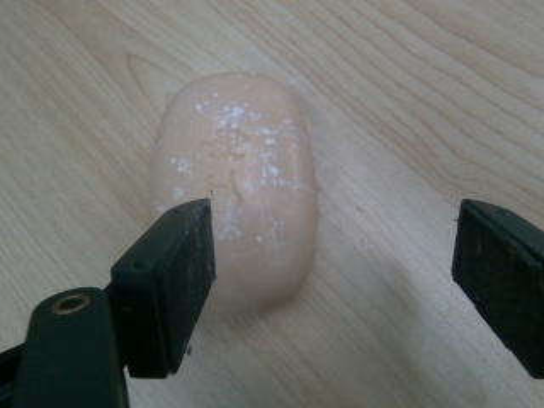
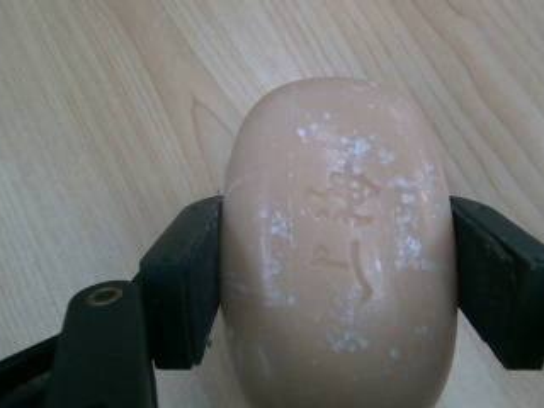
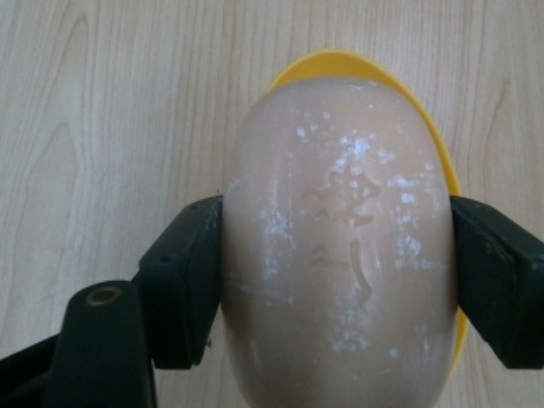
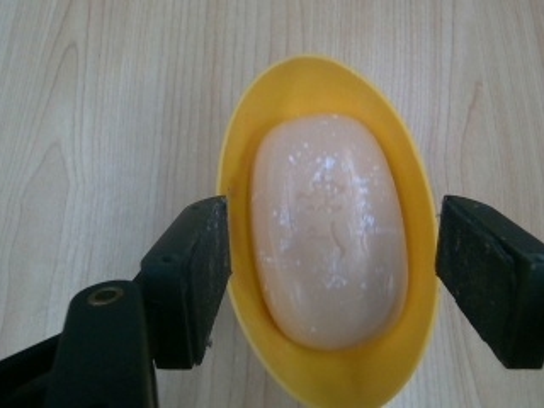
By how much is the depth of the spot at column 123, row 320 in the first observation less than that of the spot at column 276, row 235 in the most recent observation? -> 5.9 cm
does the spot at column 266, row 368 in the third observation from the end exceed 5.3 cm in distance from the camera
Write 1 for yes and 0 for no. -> 1
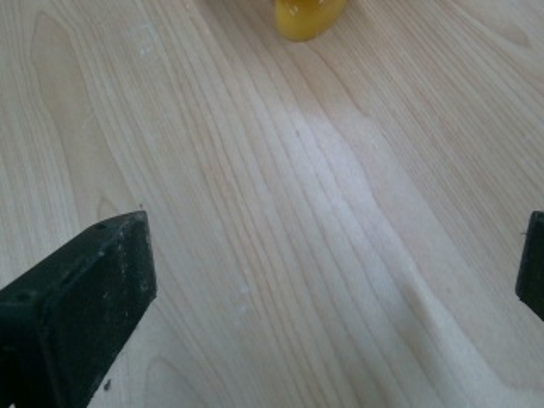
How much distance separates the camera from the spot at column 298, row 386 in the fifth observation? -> about 13.9 cm
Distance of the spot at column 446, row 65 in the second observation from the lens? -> about 15.8 cm
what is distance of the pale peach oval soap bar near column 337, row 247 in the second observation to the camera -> about 7.5 cm
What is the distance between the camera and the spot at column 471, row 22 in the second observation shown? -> about 16.3 cm
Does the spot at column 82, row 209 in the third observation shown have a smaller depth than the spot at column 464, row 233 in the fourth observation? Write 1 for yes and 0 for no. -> 0
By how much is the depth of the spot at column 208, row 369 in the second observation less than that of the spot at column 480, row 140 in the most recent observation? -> 3.1 cm
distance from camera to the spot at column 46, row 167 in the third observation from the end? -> about 18.6 cm
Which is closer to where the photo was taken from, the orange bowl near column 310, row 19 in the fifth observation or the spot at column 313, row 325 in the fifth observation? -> the spot at column 313, row 325 in the fifth observation
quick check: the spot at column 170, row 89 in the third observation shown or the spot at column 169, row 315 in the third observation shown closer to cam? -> the spot at column 169, row 315 in the third observation shown
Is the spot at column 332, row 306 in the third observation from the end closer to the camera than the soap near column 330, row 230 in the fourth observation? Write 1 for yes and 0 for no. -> 1
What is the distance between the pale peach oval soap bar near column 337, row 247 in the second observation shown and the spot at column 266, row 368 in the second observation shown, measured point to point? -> about 2.8 cm
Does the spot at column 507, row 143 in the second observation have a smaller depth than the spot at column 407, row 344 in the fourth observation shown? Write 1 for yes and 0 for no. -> 0
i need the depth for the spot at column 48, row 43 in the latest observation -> about 21.3 cm
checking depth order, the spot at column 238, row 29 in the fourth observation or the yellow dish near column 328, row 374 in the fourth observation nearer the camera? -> the yellow dish near column 328, row 374 in the fourth observation
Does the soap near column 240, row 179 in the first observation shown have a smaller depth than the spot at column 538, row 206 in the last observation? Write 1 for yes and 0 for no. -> 1
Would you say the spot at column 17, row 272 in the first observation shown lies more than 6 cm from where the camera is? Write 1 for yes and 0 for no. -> 1
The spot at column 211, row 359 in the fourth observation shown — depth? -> about 17.0 cm
